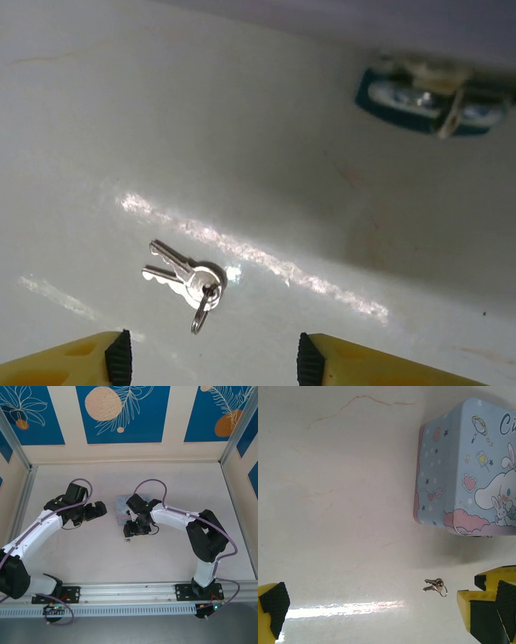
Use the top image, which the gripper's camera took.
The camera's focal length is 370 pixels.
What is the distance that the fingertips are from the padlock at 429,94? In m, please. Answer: Close to 0.083 m.
